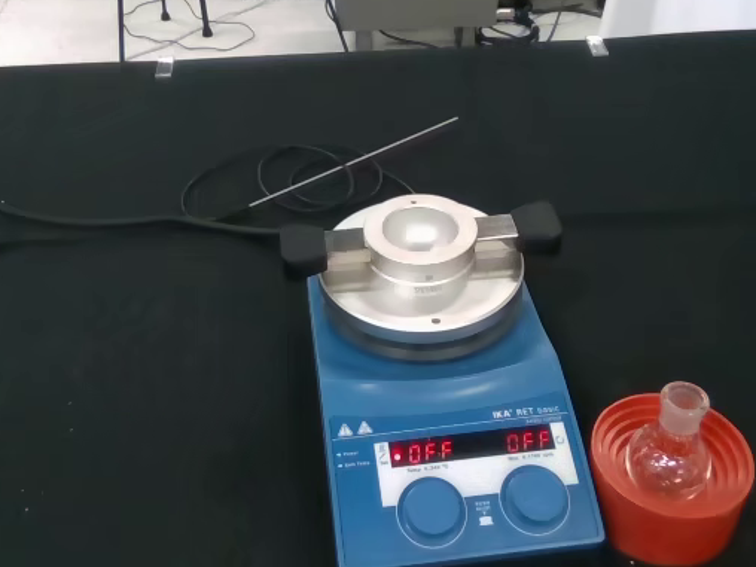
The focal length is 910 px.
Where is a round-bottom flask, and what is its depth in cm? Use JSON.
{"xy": [670, 450], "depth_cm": 54.1}
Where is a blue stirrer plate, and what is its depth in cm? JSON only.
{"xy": [444, 404], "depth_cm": 57.5}
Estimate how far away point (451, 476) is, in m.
0.549
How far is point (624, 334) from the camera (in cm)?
69.8
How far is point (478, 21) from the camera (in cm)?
248.6
